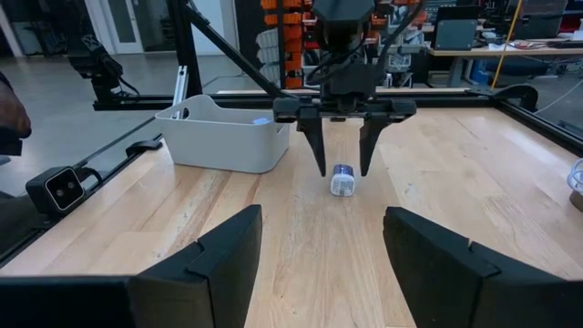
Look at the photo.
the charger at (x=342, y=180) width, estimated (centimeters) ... 3.2
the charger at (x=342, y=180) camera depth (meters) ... 0.387
